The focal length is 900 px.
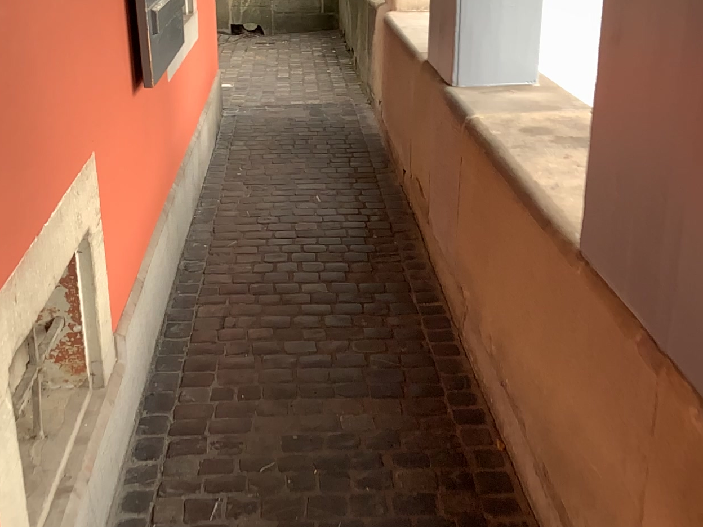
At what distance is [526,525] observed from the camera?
211 cm

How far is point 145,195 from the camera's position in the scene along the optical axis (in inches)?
114

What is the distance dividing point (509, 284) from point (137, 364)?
1077mm

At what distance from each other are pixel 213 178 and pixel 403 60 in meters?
1.13

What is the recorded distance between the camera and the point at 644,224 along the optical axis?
1451 mm

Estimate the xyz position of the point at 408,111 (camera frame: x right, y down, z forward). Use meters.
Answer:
(0.26, -0.70, 4.14)

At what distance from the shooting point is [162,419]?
250 cm

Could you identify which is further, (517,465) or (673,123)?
(517,465)

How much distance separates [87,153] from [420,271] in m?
1.68

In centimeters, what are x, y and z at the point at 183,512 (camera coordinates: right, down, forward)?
(-40, 59, 214)

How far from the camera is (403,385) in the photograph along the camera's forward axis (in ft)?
8.79

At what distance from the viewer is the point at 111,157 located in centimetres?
236

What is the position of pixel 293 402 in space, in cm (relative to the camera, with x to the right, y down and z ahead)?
(-17, 40, 259)

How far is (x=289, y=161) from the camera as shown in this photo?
4.82 metres

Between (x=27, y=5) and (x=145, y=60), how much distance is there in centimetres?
140

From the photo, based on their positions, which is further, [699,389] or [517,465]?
[517,465]

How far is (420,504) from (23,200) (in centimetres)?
119

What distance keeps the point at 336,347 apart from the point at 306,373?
0.62 feet

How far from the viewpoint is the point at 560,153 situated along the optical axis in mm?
2361

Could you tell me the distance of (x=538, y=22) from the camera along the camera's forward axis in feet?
10.6
